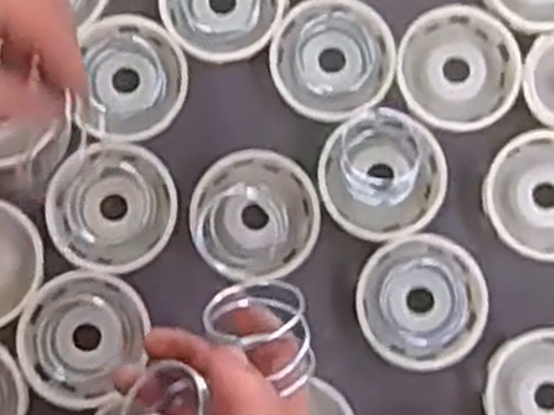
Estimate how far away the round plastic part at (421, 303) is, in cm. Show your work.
Endpoints: (423, 233), (423, 373)
Actual size ≈ 6.9 cm
Size in the image = 373 - 233 = 140 px
Focal length ≈ 960 px
Depth = focal length * actual size / size in the image = 960 * 6.9 / 140 = 47.3 cm
